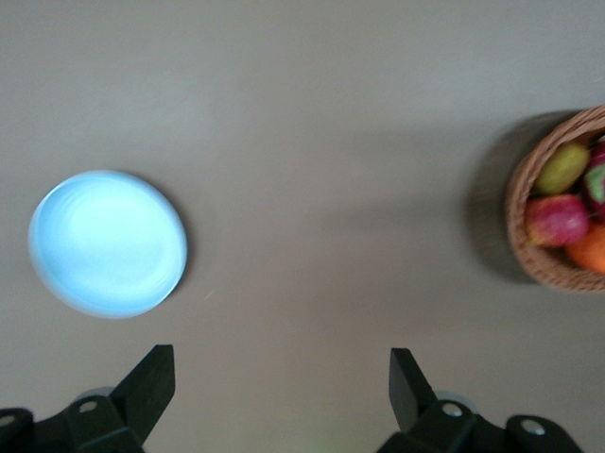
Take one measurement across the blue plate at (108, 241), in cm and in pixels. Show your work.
True span ≈ 19.8 cm
Edge pixels: (43, 200), (173, 287)
Span in the image = √((173 - 43)² + (287 - 200)²) = 156 px
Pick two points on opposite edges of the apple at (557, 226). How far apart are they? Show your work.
True span ≈ 6.4 cm
Edge pixels: (554, 195), (560, 246)
Span in the image = √((560 - 554)² + (246 - 195)²) = 51 px
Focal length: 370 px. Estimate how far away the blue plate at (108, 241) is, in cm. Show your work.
Depth = focal length × true span / span in the image = 370 × 19.8 / 156 = 47.0 cm
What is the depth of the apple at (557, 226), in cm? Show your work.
Depth = focal length × true span / span in the image = 370 × 6.4 / 51 = 46.4 cm
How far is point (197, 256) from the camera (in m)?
0.52
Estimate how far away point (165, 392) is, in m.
0.14
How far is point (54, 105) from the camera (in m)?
0.46
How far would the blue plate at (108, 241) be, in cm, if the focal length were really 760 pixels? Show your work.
Depth = focal length × true span / span in the image = 760 × 19.8 / 156 = 96.5 cm
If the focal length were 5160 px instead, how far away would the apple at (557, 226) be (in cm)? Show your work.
Depth = focal length × true span / span in the image = 5160 × 6.4 / 51 = 647.5 cm
